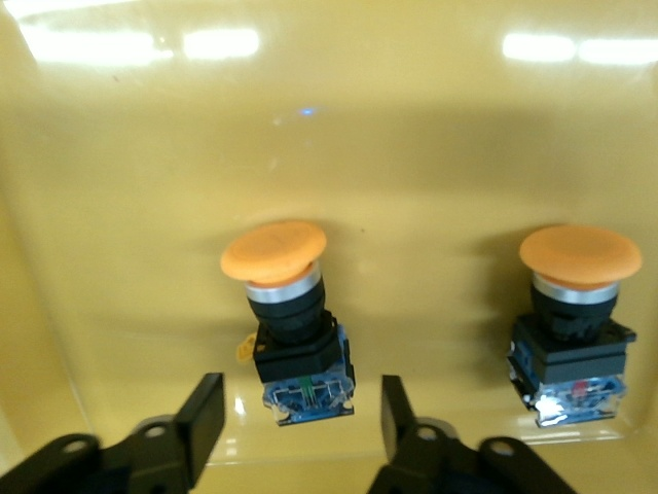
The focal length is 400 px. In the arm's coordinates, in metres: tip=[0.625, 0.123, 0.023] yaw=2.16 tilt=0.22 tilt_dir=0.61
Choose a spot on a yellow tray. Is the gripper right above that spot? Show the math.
Yellow tray: pixel (361, 134)
Going straight down, the gripper lands at: (305, 393)
Error right in the image ≈ 0.025 m
Error up in the image ≈ 0.101 m
Image right, in the arm's axes = (cos(yaw), sin(yaw)) = (cos(2.16), sin(2.16)) = (-0.556, 0.831)
Image up, in the arm's axes = (-sin(yaw), cos(yaw)) = (-0.831, -0.556)
Move = error right × image right + error up × image up = 0.025 × (-0.556, 0.831) + 0.101 × (-0.831, -0.556) = (-0.098, -0.035) m
New position = tip + move = (0.625, 0.123) + (-0.098, -0.035) = (0.527, 0.088) m
Distance to move = √((-0.098)² + (-0.035)²) = 0.104 m
Lined up (within 0.02 m)? 0.104 ≥ 0.02, so no
